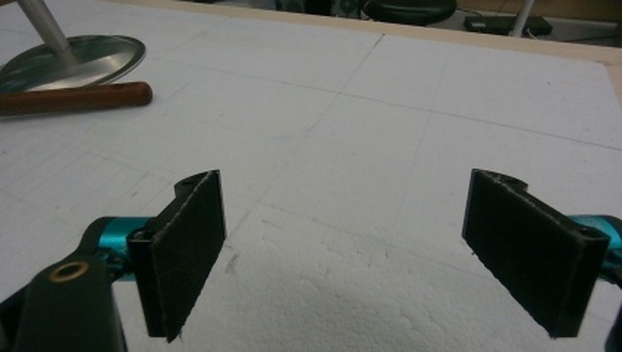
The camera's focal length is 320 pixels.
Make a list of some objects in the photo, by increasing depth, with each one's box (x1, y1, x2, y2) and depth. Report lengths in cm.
1. brown wooden handle: [0, 82, 153, 116], 25.2 cm
2. round metal stand: [0, 0, 145, 94], 30.6 cm

